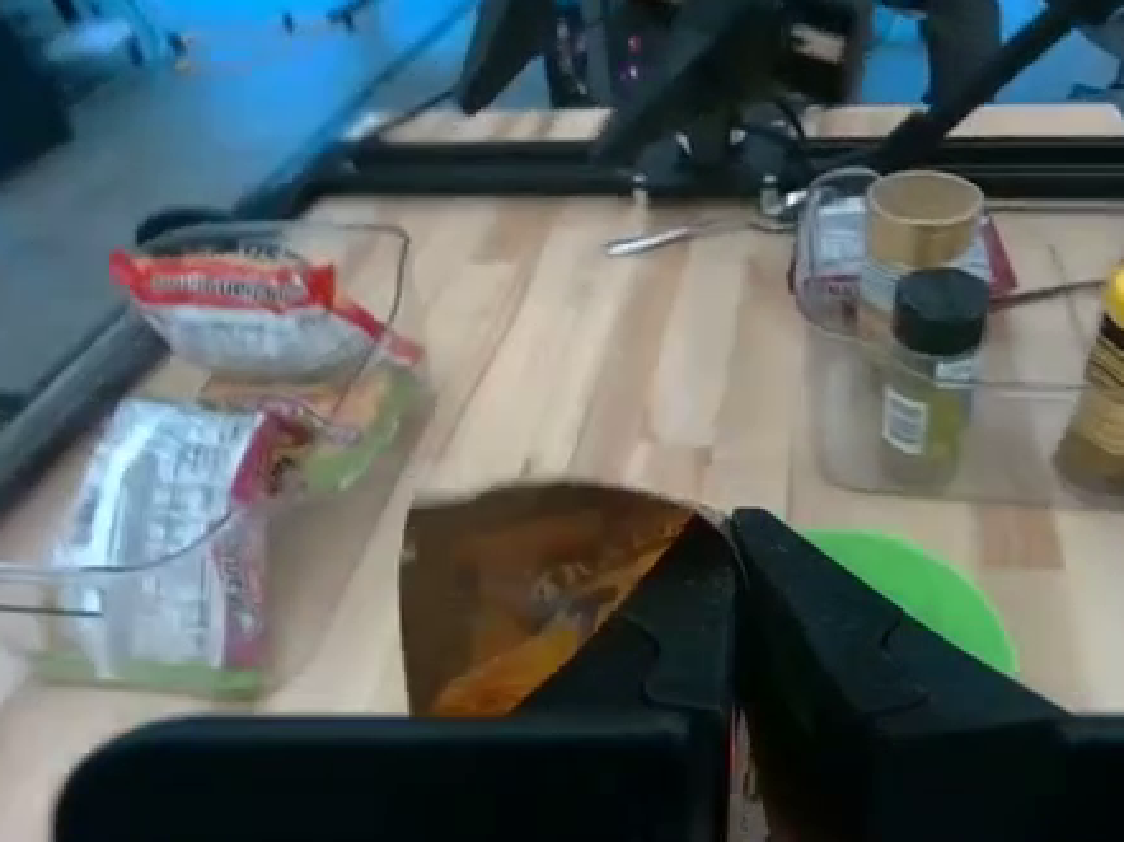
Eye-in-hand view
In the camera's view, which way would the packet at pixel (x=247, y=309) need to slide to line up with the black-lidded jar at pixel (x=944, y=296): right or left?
right

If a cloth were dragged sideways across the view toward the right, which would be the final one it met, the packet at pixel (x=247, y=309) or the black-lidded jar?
the black-lidded jar

